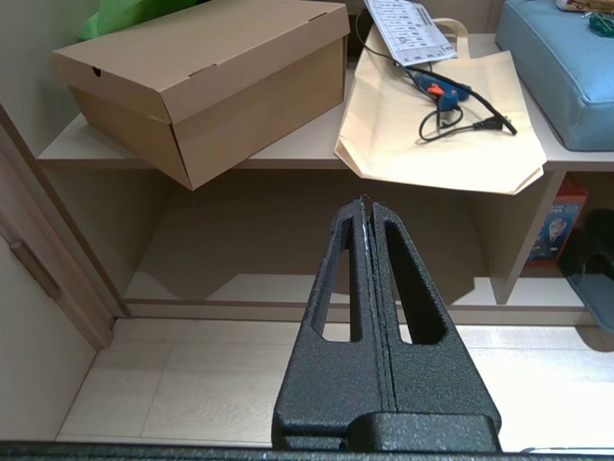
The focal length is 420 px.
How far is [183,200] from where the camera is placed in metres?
1.125

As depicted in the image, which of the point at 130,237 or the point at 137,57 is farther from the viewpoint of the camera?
the point at 130,237

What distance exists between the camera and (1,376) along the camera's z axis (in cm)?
67.5

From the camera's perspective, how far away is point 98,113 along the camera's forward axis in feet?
2.171

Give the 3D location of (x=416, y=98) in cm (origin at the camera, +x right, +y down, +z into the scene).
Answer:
(19.4, -23.2, 72.6)

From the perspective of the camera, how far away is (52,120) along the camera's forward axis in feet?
2.318

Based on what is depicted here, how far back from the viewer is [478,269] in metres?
0.899

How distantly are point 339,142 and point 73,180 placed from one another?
0.487 meters

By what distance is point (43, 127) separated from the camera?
68.8 centimetres

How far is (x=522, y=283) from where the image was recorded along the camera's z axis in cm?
86.5

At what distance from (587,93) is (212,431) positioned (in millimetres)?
826

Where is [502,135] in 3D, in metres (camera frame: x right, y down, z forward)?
(0.303, -0.148, 0.631)

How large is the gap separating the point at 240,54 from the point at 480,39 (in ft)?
2.127

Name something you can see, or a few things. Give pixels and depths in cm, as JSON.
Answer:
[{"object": "slippers", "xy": [606, 285], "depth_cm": 82.2}]

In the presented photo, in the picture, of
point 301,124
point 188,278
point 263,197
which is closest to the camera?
point 301,124

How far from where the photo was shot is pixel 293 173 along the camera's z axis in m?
1.169

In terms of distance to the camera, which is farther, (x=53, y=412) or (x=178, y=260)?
(x=178, y=260)
